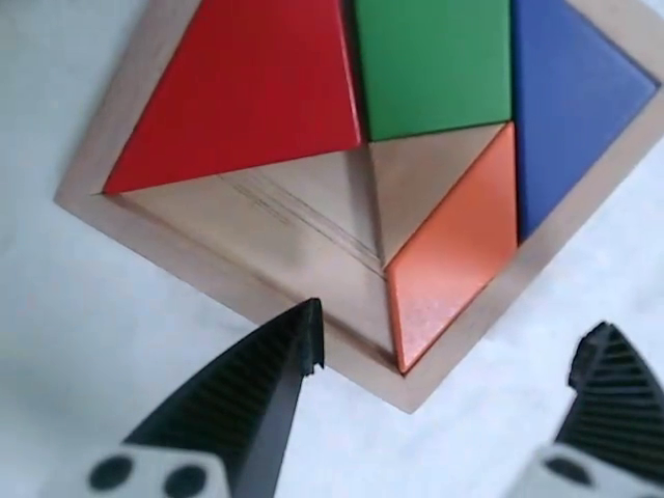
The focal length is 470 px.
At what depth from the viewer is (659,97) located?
119 mm

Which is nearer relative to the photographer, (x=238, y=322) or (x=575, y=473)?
(x=575, y=473)

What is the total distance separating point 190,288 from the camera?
0.14m

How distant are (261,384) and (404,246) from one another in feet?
0.18

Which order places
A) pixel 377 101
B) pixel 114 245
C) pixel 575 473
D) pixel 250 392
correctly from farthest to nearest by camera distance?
1. pixel 114 245
2. pixel 377 101
3. pixel 250 392
4. pixel 575 473

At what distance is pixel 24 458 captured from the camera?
0.532ft

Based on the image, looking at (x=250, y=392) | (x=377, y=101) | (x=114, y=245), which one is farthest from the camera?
(x=114, y=245)

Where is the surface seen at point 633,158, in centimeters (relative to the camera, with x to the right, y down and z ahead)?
(8.0, -2.2, 12.4)

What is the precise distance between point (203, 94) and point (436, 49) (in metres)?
0.06

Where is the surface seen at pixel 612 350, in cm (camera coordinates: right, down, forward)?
(6.2, 2.3, 10.2)

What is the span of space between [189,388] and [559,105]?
0.11m

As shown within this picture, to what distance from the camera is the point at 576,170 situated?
12.2cm

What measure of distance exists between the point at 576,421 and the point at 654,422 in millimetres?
13

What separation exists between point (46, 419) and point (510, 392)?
0.15 meters

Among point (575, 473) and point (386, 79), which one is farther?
point (386, 79)

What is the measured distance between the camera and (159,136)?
0.12 metres

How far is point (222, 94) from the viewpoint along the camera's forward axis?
0.12 meters

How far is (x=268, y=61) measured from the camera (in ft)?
0.38

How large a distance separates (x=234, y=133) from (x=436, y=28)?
54 mm

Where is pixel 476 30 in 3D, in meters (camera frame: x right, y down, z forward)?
(0.035, -0.049, 0.110)

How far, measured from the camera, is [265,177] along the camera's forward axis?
0.13 m

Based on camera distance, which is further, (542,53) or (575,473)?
(542,53)

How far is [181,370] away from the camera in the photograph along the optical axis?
0.15m
